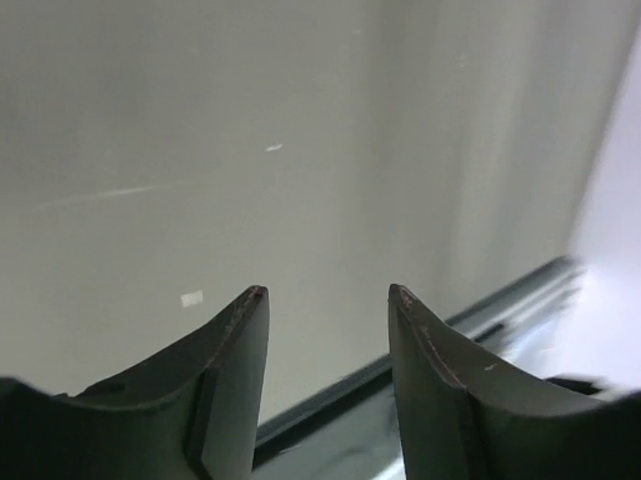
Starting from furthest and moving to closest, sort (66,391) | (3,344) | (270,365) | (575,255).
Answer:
1. (575,255)
2. (270,365)
3. (66,391)
4. (3,344)

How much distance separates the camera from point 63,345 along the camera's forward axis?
8.59 inches

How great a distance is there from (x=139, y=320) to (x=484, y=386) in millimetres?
201

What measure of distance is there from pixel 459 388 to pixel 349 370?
1.053ft

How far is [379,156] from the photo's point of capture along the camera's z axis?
0.314 meters

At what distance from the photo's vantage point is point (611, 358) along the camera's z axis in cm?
71.3

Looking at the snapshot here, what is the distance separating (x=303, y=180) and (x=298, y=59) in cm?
6.6

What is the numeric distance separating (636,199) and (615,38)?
237 millimetres

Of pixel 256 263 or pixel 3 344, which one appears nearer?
pixel 3 344

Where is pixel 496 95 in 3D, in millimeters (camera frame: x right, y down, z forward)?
(138, -114, 380)

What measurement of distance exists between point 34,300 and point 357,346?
0.237m

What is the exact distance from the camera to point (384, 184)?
32.8 centimetres

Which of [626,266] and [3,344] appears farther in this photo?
[626,266]

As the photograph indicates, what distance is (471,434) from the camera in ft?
0.204

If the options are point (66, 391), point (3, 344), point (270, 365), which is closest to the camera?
point (3, 344)

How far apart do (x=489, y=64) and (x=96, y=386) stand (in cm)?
35.9

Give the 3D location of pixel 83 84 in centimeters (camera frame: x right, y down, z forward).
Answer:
(-9.1, -5.9, 18.5)

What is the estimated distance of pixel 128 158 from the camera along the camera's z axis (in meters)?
0.207

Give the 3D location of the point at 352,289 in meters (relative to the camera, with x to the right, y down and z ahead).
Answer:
(0.023, 0.035, 0.347)

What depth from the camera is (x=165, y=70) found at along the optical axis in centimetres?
20.4

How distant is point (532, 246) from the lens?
1.786 ft

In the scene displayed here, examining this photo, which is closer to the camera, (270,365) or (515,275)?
(270,365)

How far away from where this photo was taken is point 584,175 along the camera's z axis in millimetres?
570
